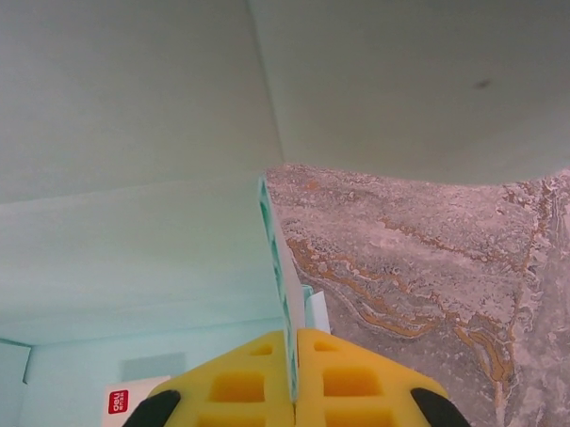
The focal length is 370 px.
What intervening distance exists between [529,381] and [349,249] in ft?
0.326

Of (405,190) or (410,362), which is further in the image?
(405,190)

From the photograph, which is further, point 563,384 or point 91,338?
point 91,338

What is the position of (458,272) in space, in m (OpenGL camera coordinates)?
(0.088, -0.030, -0.185)

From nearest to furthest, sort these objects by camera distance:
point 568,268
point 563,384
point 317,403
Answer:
point 317,403, point 563,384, point 568,268

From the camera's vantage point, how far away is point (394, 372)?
69 millimetres

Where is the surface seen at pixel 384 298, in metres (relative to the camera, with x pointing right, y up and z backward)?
(0.050, -0.043, -0.183)

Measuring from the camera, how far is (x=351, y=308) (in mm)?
183

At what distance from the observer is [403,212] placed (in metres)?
0.203

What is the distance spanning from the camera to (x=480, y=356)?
0.167 meters

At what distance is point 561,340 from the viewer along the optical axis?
16.7 centimetres

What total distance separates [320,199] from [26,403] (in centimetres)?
17.8

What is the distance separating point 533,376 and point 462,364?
0.100 ft

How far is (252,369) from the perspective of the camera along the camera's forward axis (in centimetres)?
7.3

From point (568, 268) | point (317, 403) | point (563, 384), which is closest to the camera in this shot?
point (317, 403)

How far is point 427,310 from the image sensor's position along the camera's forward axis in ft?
0.586

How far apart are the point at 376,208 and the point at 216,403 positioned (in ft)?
0.529

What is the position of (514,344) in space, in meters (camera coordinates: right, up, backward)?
(0.107, -0.061, -0.168)

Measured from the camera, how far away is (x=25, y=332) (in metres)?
0.172

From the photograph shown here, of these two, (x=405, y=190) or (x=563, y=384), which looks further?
(x=405, y=190)

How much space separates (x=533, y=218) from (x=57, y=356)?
25.7 centimetres

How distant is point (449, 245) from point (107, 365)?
0.183 m

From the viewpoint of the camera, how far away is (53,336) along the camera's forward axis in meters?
0.180
